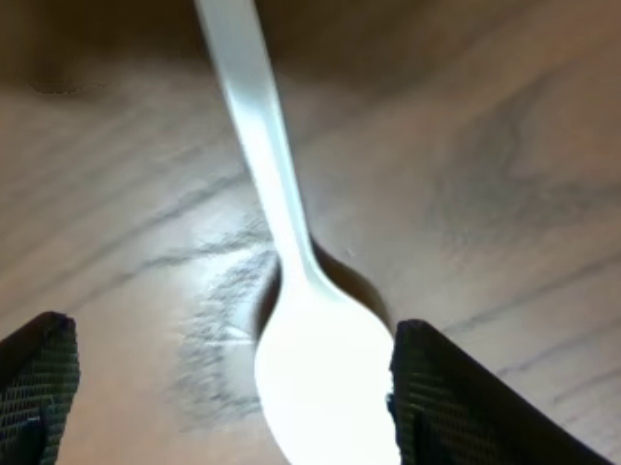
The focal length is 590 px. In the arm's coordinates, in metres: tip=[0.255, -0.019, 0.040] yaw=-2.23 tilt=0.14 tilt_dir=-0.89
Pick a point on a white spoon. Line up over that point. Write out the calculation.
White spoon: pixel (327, 341)
Spot straight below the gripper: (224, 225)
Offset right in the image ≈ 0.028 m
Offset up in the image ≈ -0.034 m
Image right, in the arm's axes = (cos(yaw), sin(yaw)) = (cos(-2.23), sin(-2.23)) = (-0.612, -0.790)
Image up, in the arm's axes = (-sin(yaw), cos(yaw)) = (0.790, -0.612)
Move = offset right × image right + offset up × image up = 0.028 × (-0.612, -0.790) + (-0.034) × (0.790, -0.612) = (-0.044, -0.001) m
Target = tip + move = (0.255, -0.019) + (-0.044, -0.001) = (0.211, -0.020) m
Distance to move = √((-0.044)² + (-0.001)²) = 0.044 m
Already lined up (within 0.02 m)? 0.044 ≥ 0.02, so no
